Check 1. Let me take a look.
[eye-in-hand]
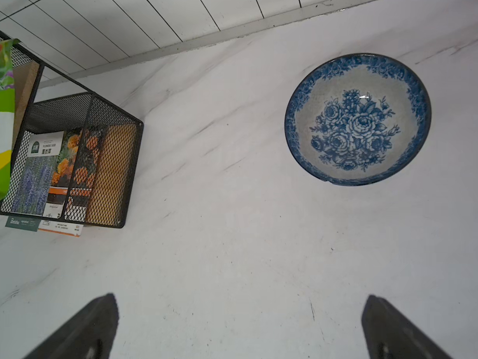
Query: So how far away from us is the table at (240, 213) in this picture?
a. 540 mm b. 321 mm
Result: b
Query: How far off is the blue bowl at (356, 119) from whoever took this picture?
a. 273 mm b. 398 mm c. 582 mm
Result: a
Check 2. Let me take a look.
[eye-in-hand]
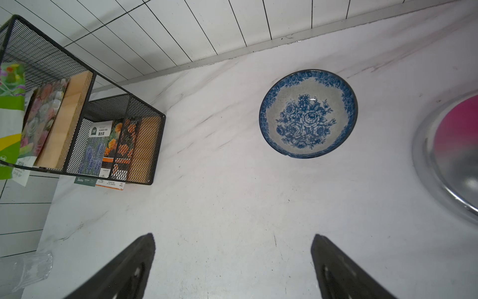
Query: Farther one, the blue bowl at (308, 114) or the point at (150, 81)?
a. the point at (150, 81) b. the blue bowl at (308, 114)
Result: a
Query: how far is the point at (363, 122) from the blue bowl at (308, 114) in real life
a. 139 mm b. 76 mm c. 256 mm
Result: b
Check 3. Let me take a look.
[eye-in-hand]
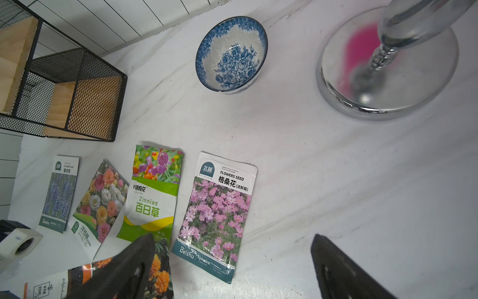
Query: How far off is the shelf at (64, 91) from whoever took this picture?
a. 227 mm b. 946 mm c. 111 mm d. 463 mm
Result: d
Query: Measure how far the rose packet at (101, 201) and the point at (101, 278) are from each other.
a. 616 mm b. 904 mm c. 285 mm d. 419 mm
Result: d
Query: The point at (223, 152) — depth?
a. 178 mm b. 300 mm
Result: b
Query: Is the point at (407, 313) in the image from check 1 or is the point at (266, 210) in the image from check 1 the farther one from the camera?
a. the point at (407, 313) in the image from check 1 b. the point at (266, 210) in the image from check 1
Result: b
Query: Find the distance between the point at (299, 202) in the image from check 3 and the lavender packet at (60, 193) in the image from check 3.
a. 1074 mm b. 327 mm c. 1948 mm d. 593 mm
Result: d
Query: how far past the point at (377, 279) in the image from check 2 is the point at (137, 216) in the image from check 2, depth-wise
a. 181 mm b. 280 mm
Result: a
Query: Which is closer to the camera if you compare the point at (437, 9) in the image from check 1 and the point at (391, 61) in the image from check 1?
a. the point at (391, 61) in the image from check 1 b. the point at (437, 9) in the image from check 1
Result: a
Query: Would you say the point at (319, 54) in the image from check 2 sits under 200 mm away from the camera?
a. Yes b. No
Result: b
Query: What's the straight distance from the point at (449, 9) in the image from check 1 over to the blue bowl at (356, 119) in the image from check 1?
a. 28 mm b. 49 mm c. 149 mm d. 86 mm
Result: c
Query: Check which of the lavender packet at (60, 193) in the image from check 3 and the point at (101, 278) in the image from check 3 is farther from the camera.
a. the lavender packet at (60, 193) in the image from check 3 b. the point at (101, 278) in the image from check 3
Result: a
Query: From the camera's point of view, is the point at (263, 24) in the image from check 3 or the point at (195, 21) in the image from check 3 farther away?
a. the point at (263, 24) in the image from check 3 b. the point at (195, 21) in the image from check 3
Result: b
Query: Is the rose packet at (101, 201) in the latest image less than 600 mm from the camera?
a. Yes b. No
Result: a
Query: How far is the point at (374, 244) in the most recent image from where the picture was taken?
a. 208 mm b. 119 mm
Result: a
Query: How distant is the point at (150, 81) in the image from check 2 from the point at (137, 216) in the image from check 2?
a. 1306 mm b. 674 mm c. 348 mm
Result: c
